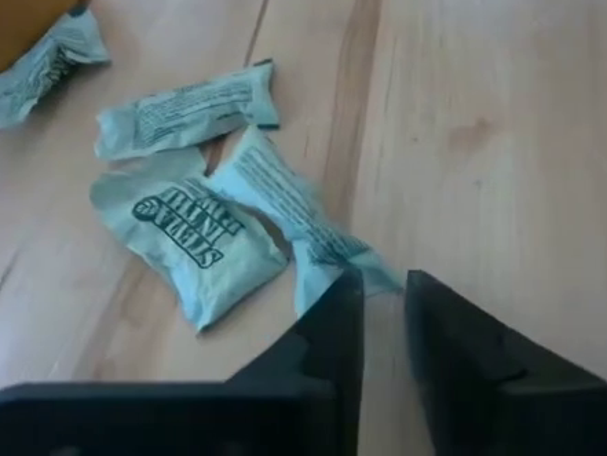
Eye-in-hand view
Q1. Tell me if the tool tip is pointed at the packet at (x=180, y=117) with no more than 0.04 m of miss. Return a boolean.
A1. false

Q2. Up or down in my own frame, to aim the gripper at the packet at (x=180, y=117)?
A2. up

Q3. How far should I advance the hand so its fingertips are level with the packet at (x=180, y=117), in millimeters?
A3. 40

